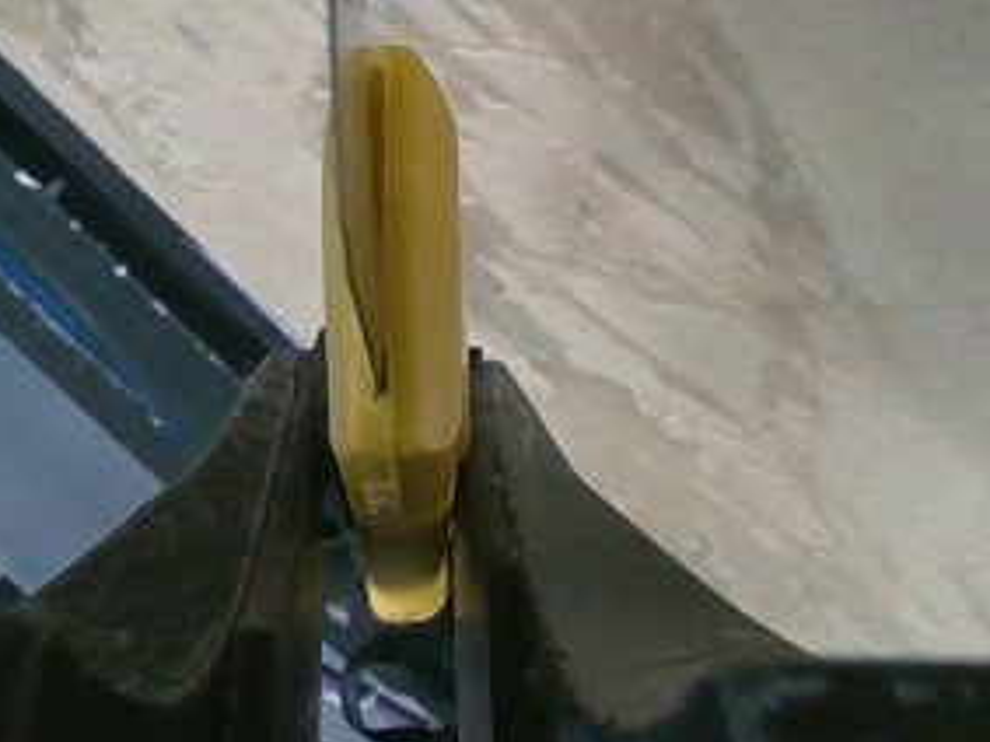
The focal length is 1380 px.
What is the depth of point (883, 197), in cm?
17.8
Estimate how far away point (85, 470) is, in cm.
51.1
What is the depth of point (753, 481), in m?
0.248
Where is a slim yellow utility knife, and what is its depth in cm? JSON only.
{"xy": [397, 348], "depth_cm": 10.9}
